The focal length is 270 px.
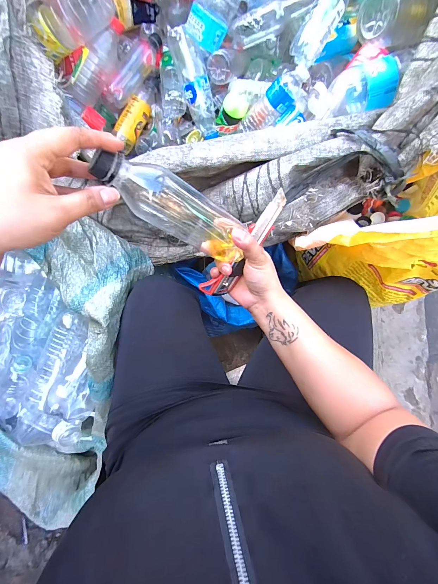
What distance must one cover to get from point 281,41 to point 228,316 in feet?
2.224

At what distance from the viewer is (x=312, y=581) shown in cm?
15.7

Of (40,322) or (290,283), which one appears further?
(290,283)

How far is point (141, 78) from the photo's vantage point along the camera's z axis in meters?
0.669

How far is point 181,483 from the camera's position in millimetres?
228

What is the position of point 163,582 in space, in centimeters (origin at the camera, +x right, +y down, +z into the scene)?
(-3.3, 17.4, 16.5)

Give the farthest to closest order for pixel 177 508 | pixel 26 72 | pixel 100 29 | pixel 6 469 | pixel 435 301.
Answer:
pixel 435 301 > pixel 6 469 > pixel 100 29 > pixel 26 72 > pixel 177 508

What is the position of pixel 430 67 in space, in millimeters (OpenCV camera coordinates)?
(296, -314, 384)

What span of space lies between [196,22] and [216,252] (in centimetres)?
57.4

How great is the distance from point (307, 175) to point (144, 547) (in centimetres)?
49.2

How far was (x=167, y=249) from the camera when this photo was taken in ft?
2.127

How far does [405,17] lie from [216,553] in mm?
906

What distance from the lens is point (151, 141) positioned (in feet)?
2.229

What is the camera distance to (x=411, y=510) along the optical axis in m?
0.175

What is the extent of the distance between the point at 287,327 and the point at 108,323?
31.5 cm

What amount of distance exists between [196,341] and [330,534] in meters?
0.397

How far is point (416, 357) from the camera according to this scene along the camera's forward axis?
92.9 cm

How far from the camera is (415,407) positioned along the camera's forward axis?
2.923ft

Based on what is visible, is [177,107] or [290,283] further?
[290,283]

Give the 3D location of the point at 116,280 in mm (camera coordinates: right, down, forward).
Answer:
(-199, -23, 531)

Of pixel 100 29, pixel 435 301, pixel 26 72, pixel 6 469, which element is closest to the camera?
pixel 26 72

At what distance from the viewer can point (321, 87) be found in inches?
22.83

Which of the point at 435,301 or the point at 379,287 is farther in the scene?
the point at 435,301
